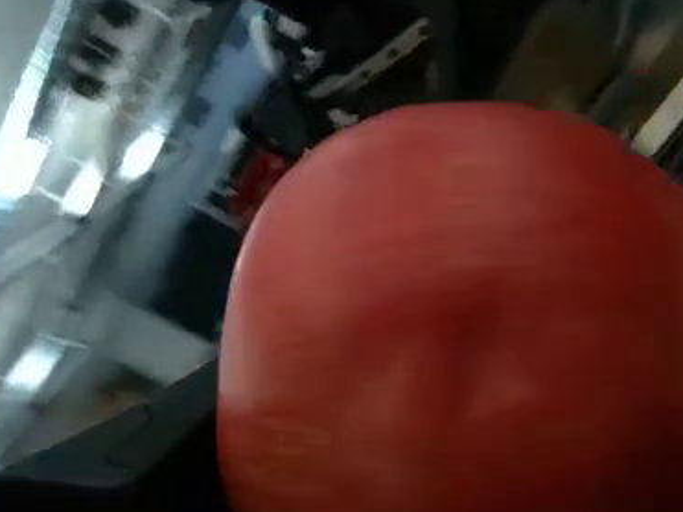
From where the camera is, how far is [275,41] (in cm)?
33.2

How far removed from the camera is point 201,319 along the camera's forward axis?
4887 millimetres

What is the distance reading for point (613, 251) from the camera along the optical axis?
0.196 feet

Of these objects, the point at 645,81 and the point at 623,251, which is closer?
the point at 623,251

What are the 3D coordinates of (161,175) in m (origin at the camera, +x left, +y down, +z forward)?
(1.324, -0.598, 4.658)

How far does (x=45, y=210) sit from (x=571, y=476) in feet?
16.460

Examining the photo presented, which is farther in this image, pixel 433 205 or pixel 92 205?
pixel 92 205

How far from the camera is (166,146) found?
15.070 ft

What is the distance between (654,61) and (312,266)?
8.032ft

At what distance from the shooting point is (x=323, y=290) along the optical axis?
0.219 feet

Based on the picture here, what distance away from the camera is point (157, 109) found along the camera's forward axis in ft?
14.941

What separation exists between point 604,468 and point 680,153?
0.601 meters

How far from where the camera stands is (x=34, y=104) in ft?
13.510

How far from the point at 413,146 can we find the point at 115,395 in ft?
16.648

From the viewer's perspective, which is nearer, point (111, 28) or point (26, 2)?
point (26, 2)

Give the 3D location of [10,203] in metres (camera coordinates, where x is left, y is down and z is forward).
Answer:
(2.170, -0.348, 4.249)

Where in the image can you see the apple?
[485, 334]

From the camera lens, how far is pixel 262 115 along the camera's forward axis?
1.137 ft
